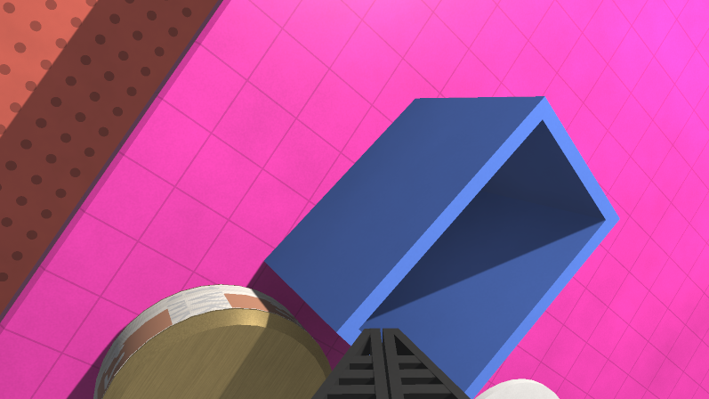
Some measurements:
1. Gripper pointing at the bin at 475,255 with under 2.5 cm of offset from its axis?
No.
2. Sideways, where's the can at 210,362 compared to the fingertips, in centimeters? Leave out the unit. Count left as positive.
5
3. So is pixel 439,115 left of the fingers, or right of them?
right
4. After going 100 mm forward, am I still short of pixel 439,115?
No.
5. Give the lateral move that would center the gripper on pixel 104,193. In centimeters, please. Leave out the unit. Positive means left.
9
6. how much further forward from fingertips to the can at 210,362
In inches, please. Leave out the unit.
1
